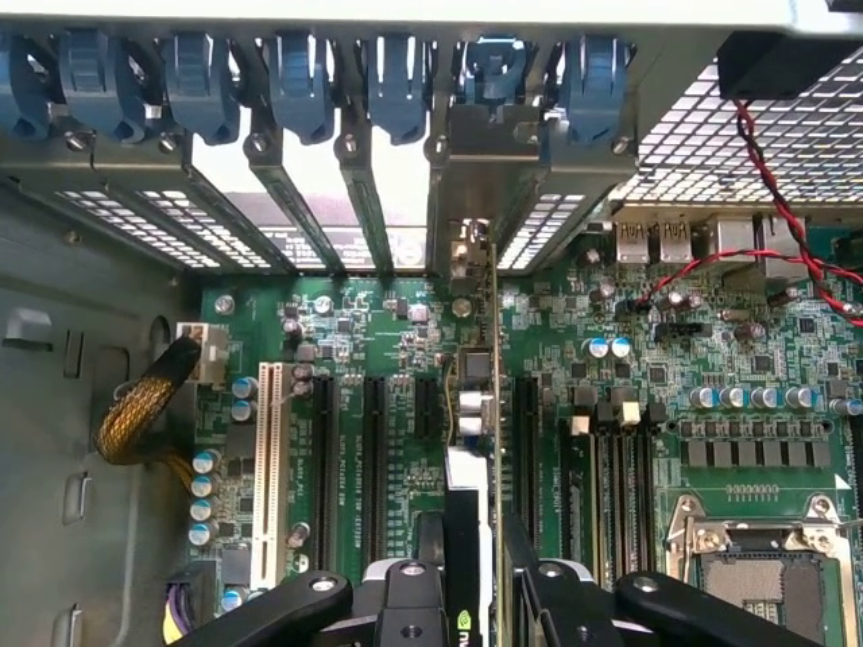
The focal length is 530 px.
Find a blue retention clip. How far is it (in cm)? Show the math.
Pixel: (399, 80)
Opposite edges: (369, 90), (424, 87)
Size in the image = √((424 - 369)² + (90 - 87)²) = 55 px
Physical size ≈ 1.1 cm
Distance from the camera = focal length · physical size / size in the image = 530 · 1.1 / 55 = 10.6 cm
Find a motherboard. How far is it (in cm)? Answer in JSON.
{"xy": [755, 379], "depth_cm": 22.5}
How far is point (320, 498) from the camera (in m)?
0.22
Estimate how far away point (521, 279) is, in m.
0.23
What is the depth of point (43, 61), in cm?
11.0
